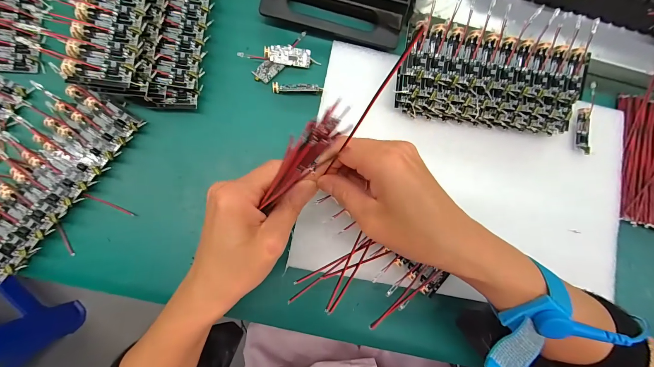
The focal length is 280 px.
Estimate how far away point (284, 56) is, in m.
0.263
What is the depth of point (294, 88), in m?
0.264
